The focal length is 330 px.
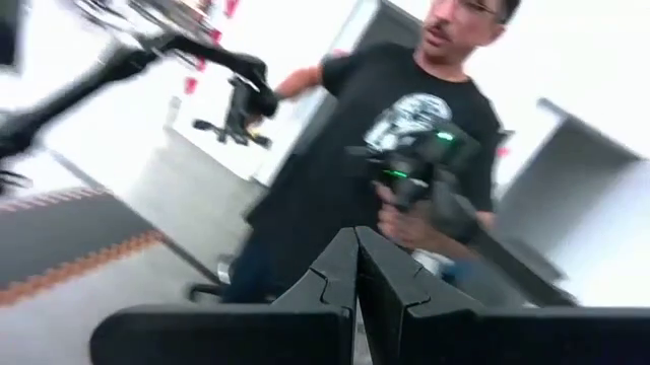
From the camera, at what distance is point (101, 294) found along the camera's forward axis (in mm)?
1360

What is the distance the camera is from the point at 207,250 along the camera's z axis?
1.95m

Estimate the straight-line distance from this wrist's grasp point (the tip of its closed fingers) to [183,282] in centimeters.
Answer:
177.6

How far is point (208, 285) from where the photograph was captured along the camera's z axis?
165.3 cm

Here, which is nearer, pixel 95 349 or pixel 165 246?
pixel 95 349

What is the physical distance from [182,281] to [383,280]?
1.81m

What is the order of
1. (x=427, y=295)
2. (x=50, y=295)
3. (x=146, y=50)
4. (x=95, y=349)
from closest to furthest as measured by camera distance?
(x=95, y=349) < (x=427, y=295) < (x=146, y=50) < (x=50, y=295)

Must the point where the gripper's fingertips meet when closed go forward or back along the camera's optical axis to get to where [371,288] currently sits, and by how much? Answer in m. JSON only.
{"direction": "back", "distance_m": 0.029}

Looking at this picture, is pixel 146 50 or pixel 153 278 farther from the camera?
pixel 153 278

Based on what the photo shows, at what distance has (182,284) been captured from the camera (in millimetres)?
1638

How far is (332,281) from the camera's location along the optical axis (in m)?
0.07

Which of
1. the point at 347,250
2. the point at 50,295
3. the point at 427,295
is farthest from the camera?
the point at 50,295

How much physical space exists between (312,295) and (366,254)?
0.083 ft

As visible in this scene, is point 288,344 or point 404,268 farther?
point 404,268

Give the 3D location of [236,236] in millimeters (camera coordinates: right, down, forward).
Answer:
(-620, 351, 2240)

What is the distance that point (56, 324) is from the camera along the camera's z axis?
117.6 centimetres

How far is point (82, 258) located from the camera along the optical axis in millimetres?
1462

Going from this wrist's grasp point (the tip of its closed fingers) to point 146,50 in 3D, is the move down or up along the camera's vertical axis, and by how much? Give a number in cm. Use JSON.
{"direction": "up", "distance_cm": 24.6}

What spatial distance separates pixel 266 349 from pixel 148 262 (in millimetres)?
1872

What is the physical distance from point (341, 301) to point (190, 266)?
6.294ft

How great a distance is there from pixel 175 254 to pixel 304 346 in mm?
1966

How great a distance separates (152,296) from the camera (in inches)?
58.42

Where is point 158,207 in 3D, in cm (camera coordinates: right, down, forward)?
(-105.1, 13.8, 204.4)

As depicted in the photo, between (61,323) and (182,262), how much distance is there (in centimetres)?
61.6

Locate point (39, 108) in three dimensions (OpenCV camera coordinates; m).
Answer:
(-0.485, -0.129, 0.548)

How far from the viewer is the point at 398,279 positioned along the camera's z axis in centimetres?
6.8

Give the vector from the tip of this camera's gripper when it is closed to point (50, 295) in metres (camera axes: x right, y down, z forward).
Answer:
(-1.072, 0.405, 1.138)
